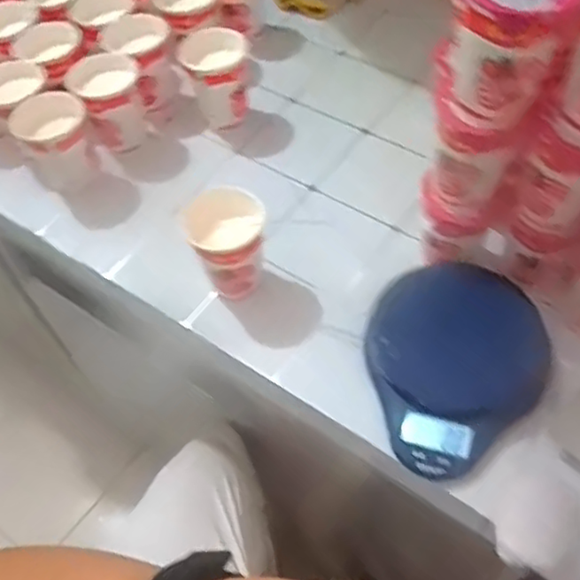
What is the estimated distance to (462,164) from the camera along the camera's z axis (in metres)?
0.479

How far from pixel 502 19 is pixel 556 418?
0.289 metres

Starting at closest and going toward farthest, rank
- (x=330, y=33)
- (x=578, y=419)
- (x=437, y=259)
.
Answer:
(x=578, y=419) < (x=437, y=259) < (x=330, y=33)

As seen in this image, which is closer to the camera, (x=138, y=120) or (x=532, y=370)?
(x=532, y=370)

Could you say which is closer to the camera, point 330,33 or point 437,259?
point 437,259

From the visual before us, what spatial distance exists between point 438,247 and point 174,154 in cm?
31.9

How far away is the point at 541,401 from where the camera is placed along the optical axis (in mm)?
505

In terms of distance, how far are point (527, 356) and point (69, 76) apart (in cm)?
52.9

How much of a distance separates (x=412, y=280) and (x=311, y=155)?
21.2 centimetres

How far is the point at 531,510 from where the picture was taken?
46.3 centimetres

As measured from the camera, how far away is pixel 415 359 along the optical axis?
0.513 meters

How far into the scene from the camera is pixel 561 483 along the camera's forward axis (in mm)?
470

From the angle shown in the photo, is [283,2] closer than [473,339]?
No

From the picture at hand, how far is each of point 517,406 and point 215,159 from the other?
397mm

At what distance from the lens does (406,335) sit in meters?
0.522

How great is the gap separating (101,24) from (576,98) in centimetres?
52.8

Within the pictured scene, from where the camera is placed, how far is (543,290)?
1.813ft

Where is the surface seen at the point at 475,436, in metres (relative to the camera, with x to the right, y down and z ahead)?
(0.142, 0.112, 0.492)

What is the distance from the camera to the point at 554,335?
20.95 inches

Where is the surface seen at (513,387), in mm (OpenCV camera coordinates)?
(176, 77, 511)

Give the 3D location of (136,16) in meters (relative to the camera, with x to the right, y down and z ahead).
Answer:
(-0.166, -0.296, 0.720)

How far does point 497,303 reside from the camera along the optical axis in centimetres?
54.7

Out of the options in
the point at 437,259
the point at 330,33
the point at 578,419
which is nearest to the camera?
the point at 578,419
